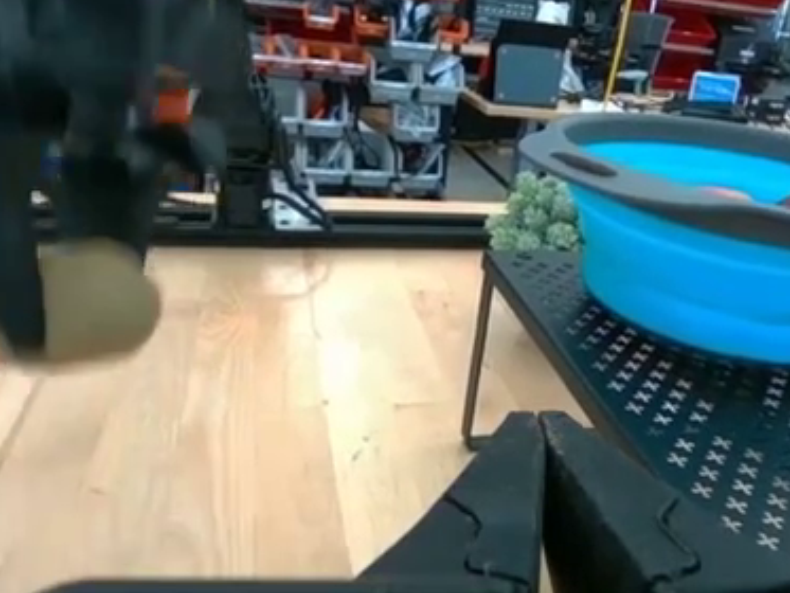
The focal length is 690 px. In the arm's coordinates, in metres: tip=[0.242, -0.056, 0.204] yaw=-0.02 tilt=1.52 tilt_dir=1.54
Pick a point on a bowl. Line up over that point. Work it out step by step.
Bowl: at (763, 282)
Spot straight below the gripper: below the picture
Error right in the picture ≈ 0.105 m
Error up in the picture ≈ 0.151 m
Picture right, in the arm's axes = (cos(yaw), sin(yaw)) = (cos(-0.02), sin(-0.02)) = (1.000, -0.020)
Picture up, in the arm's axes = (-sin(yaw), cos(yaw)) = (0.020, 1.000)
Move = error right × picture right + error up × picture up = 0.105 × (1.000, -0.020) + 0.151 × (0.020, 1.000) = (0.108, 0.149) m
New position = tip + move = (0.242, -0.056) + (0.108, 0.149) = (0.350, 0.093) m
Distance to move = √(0.108² + 0.149²) = 0.184 m
Already lined up (within 0.02 m)? 0.184 ≥ 0.02, so no
